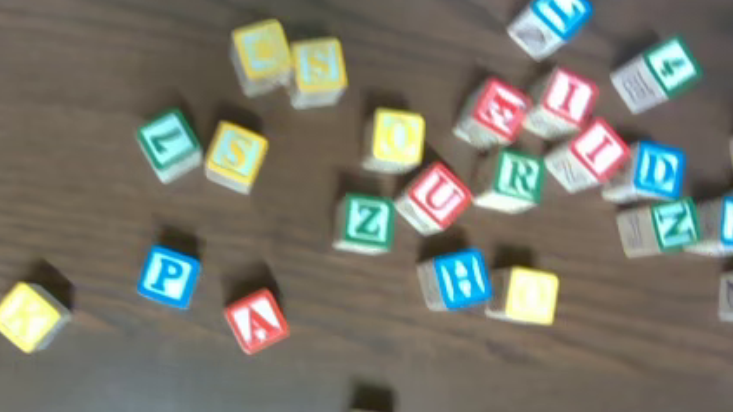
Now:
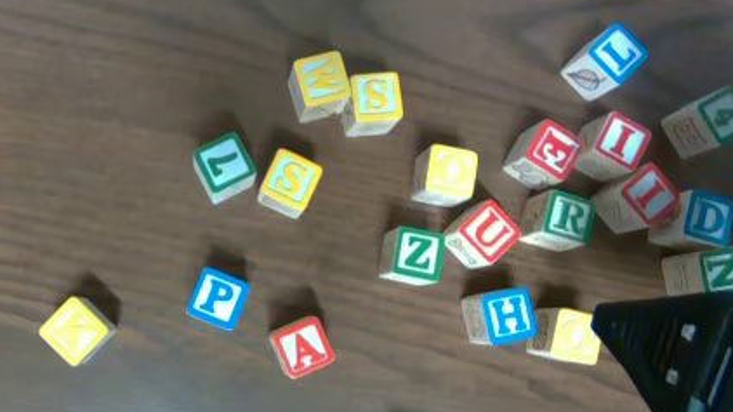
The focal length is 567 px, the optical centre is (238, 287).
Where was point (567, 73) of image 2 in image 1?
[513, 32]
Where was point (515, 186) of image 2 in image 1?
[465, 149]
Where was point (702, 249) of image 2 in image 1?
[653, 202]
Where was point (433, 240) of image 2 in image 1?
[382, 207]
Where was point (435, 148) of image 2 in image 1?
[379, 114]
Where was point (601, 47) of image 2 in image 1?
[546, 4]
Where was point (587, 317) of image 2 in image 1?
[542, 276]
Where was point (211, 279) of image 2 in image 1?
[160, 257]
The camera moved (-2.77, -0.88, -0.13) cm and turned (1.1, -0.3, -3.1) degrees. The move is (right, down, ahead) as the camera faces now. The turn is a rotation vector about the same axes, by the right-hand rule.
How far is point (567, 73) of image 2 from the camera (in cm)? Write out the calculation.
In image 1: (513, 32)
Lens distortion: small
With the camera's turn undone = (513, 32) rotated by (-1.1, 0.3, 3.1) degrees = (527, 60)
Disparity in x = 527 - 567 = -40 px
Pixels from centre = 527 - 238 = 289 px
Depth = (focal length · move right - pixels from centre · move ahead) / disparity = (567 · (-2.77) - 289 · (-0.13)) / (-40) = (-1570.59 - (-37.57)) / (-40) = -1533.02 / (-40) = 38.3 cm
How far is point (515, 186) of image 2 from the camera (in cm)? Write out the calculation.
In image 1: (465, 149)
Lens distortion: small
With the camera's turn undone = (465, 149) rotated by (-1.1, 0.3, 3.1) degrees = (474, 173)
Disparity in x = 474 - 515 = -41 px
Pixels from centre = 474 - 238 = 236 px
Depth = (focal length · move right - pixels from centre · move ahead) / disparity = (567 · (-2.77) - 236 · (-0.13)) / (-41) = (-1570.59 - (-30.68)) / (-41) = -1539.91 / (-41) = 37.6 cm
